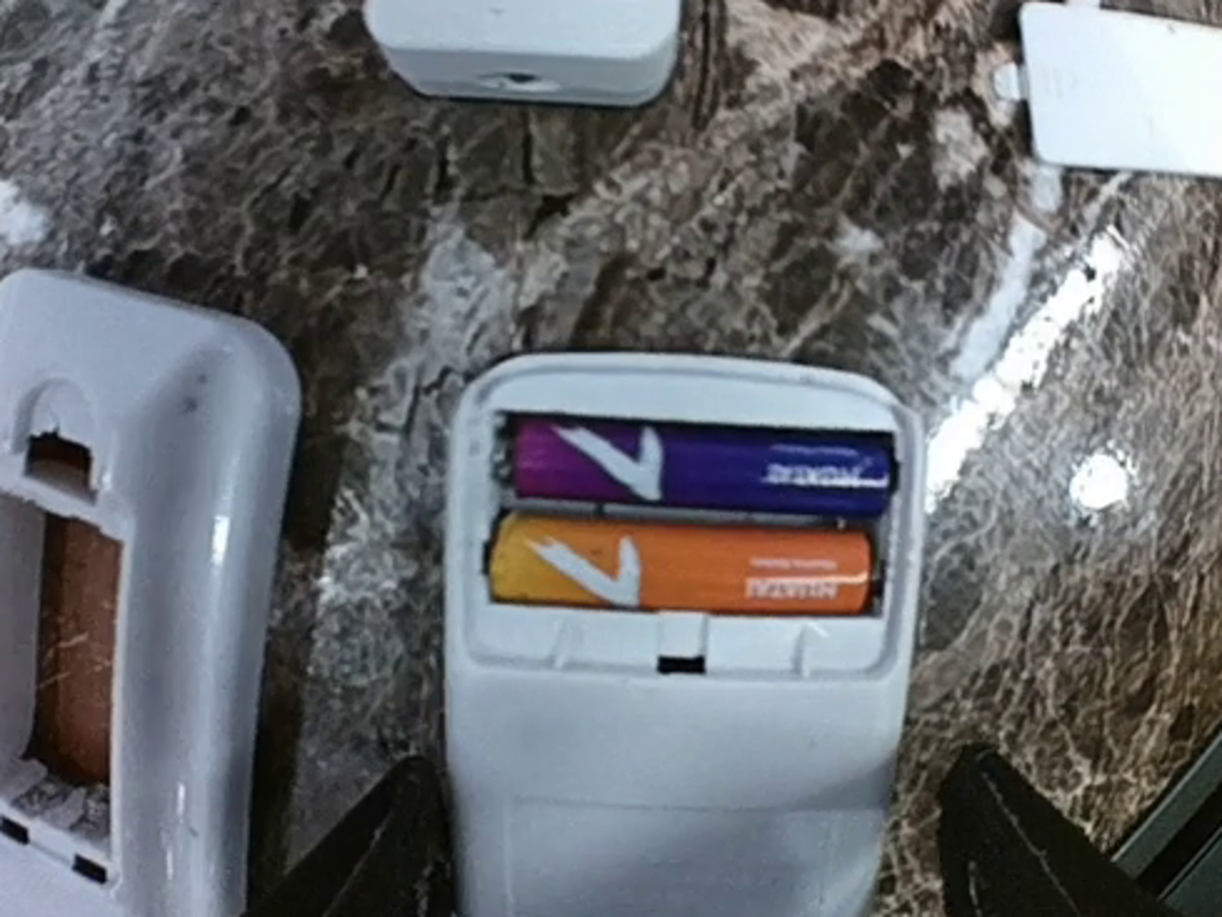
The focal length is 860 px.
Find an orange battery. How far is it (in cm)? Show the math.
Location: (546, 563)
Edge pixels: (490, 557), (870, 577)
Apparent size = sqrt((870 - 490)**2 + (577 - 557)**2) = 381 px
True size ~ 4.1 cm
Depth = focal length * true size / apparent size = 860 * 4.1 / 381 = 9.3 cm
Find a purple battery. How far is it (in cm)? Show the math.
Location: (563, 458)
Edge pixels: (513, 457), (892, 478)
Apparent size = sqrt((892 - 513)**2 + (478 - 457)**2) = 380 px
True size ~ 4.2 cm
Depth = focal length * true size / apparent size = 860 * 4.2 / 380 = 9.5 cm
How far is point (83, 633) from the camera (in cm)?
9.3
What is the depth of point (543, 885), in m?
0.085
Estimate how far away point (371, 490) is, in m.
0.105
